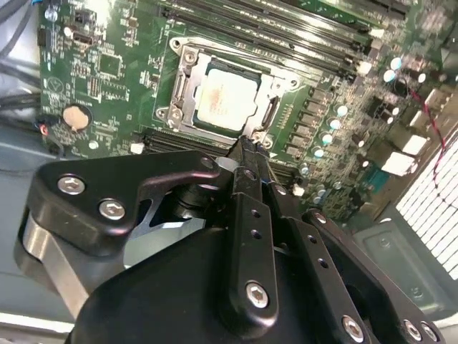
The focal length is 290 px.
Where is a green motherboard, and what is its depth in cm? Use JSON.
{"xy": [331, 68], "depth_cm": 21.6}
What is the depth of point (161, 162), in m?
0.097
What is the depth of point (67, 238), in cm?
6.7
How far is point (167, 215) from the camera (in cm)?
10.4
